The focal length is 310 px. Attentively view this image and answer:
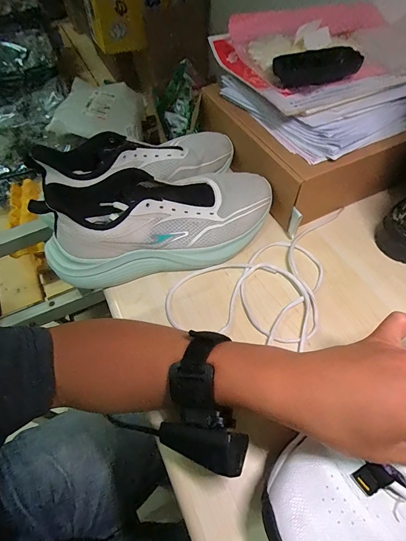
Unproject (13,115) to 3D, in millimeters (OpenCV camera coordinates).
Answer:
(-716, -586, 1151)

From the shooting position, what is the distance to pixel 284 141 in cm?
39.1

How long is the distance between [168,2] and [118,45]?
0.784 ft

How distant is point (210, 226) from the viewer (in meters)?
0.371

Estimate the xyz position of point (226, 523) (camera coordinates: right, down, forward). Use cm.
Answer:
(1.9, 20.5, 24.7)

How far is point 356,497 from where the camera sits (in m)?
0.210

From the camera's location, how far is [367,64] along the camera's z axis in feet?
1.341

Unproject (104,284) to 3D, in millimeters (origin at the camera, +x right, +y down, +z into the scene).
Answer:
(-117, 17, 365)

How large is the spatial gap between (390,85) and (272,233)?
9.88 inches

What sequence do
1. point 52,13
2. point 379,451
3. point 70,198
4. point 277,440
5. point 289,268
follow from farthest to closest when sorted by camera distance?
point 52,13
point 289,268
point 70,198
point 277,440
point 379,451

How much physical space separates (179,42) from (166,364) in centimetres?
120.8

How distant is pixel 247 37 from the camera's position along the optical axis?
1.518 ft

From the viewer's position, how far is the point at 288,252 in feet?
1.306

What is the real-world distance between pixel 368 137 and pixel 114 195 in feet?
1.052

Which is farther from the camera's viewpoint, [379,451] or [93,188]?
[93,188]

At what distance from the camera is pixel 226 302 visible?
0.362 meters

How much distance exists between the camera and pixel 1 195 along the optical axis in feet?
2.966

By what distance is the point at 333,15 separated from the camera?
19.84 inches

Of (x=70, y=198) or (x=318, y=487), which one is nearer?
(x=318, y=487)

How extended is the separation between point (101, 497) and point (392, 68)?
2.380ft

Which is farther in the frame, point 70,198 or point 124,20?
point 124,20

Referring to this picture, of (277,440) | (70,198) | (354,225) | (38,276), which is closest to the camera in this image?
(277,440)

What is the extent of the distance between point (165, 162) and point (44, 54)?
1.200m
